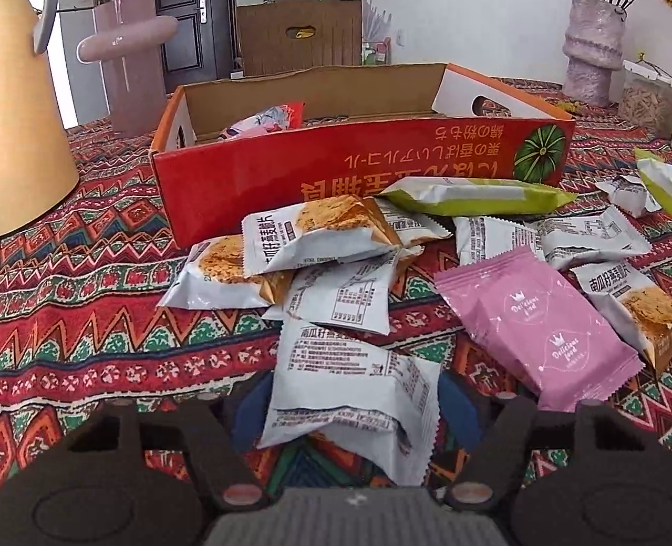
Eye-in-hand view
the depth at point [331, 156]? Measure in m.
0.234
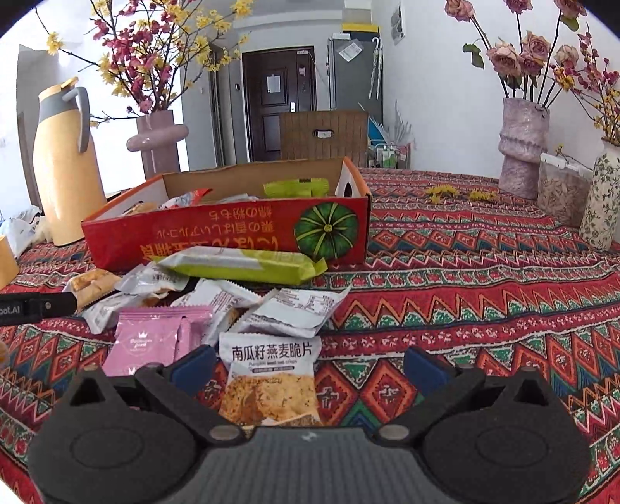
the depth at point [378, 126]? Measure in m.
2.164
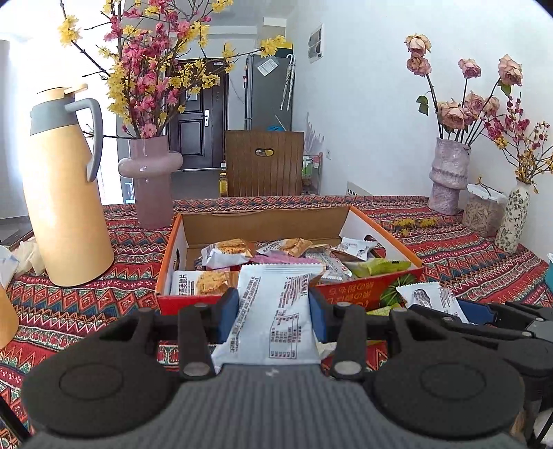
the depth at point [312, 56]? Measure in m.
2.027
